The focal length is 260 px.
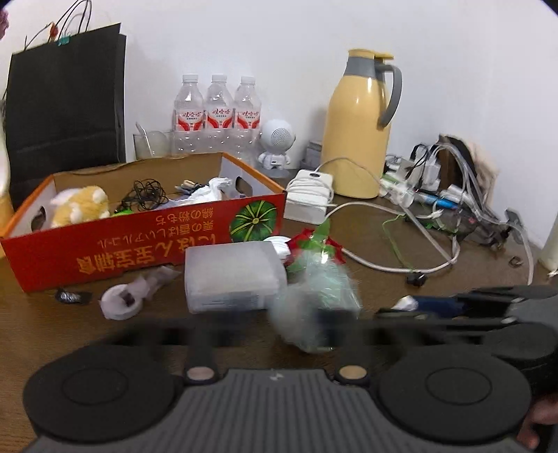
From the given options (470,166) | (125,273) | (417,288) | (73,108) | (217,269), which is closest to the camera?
(217,269)

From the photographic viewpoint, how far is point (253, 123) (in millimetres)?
520

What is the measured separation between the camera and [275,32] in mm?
474

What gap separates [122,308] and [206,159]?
32.5cm

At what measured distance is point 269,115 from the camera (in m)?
0.582

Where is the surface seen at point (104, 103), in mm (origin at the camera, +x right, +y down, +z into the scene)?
(-292, -219, 326)

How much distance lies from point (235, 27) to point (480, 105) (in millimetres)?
1138

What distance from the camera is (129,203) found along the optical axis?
375mm

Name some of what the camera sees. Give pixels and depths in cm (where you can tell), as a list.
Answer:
- bag [317, 296]
- red cardboard box [146, 240]: 23.2 cm
- translucent box [233, 275]: 21.0 cm
- plush toy [81, 206]: 26.5 cm

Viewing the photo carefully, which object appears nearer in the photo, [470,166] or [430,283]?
[430,283]

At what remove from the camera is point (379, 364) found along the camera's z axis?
6.2 cm

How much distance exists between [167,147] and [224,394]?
54.2 cm

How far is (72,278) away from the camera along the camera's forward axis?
205 mm

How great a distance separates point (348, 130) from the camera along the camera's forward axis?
459 millimetres

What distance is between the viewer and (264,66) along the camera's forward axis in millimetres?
512

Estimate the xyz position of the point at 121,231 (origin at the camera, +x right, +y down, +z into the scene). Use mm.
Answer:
(-146, -2, 214)

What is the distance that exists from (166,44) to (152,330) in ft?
1.858

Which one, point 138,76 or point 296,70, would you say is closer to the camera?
point 138,76
